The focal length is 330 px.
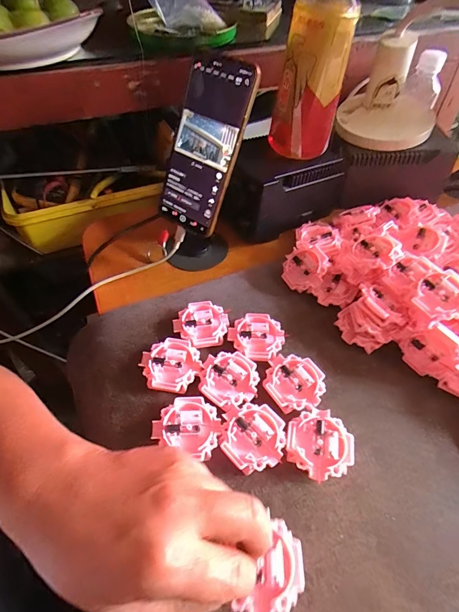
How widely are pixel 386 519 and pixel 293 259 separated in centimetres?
26.3

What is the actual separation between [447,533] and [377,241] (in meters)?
0.27

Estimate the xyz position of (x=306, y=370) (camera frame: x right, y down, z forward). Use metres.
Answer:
(0.071, 0.060, 0.309)

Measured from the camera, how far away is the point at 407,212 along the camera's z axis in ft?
1.42

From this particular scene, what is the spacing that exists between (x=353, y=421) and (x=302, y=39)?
37.9 centimetres

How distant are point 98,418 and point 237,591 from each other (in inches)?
7.22

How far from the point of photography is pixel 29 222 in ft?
1.51

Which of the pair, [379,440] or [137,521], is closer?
[137,521]

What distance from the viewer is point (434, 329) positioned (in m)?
0.30

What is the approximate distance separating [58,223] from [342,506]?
19.14 inches

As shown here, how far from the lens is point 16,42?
11.65 inches

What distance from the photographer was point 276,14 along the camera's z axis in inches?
19.24

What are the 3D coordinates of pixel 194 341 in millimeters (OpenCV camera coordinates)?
(-35, 35, 330)

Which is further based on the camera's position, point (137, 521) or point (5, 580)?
point (5, 580)

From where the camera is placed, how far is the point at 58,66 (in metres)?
0.35

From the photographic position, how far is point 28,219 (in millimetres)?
457

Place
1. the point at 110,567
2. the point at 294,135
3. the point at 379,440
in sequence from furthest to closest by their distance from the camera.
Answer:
1. the point at 294,135
2. the point at 379,440
3. the point at 110,567

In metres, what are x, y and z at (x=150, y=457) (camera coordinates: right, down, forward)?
(-0.048, 0.092, 0.203)

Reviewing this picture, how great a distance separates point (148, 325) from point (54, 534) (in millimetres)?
208

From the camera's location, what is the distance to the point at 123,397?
11.97 inches

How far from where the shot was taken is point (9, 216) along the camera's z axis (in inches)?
17.73

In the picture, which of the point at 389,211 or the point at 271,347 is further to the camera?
the point at 389,211

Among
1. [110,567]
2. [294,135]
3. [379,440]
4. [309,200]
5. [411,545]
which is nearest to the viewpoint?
[110,567]
